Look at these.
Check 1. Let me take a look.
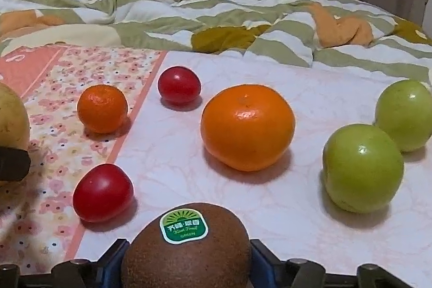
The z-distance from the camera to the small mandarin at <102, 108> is 219 millimeters.
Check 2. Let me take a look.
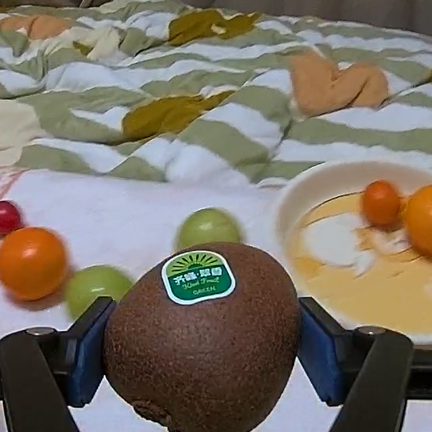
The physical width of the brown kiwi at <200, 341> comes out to 44 millimeters.
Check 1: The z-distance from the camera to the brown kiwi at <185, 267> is 108 millimeters.
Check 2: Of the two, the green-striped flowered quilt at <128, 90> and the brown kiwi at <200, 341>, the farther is the green-striped flowered quilt.
